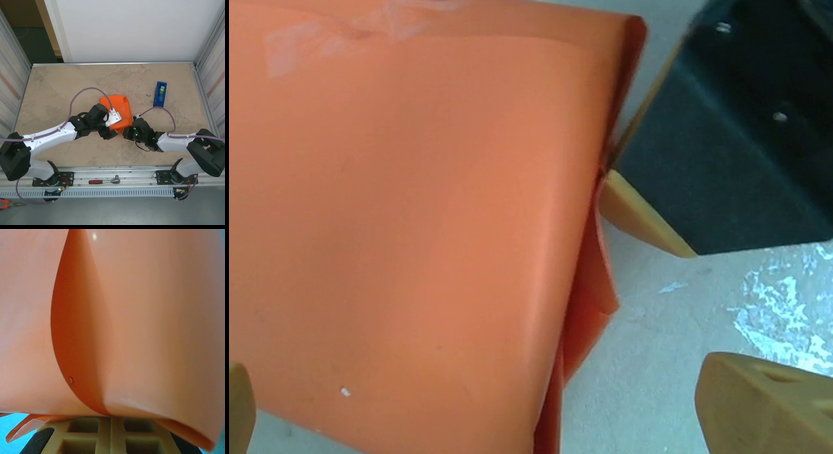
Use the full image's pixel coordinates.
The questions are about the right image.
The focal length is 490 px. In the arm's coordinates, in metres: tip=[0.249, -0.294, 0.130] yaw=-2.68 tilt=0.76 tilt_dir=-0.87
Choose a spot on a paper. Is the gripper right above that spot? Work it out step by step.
Paper: at (332, 229)
Where the gripper would land: (499, 367)
Offset right in the image: about -0.051 m
Offset up in the image: about 0.039 m
Image right, in the arm's axes = (cos(yaw), sin(yaw)) = (cos(-2.68), sin(-2.68)) = (-0.895, -0.445)
Image up, in the arm's axes = (-sin(yaw), cos(yaw)) = (0.445, -0.895)
Move = offset right * image right + offset up * image up = -0.051 * (-0.895, -0.445) + 0.039 * (0.445, -0.895) = (0.063, -0.012) m
Target = tip + move = (0.249, -0.294) + (0.063, -0.012) = (0.312, -0.306) m
Distance to move = sqrt(0.063^2 + (-0.012)^2) = 0.064 m
Lined up (within 0.02 m)? 0.064 >= 0.02, so no
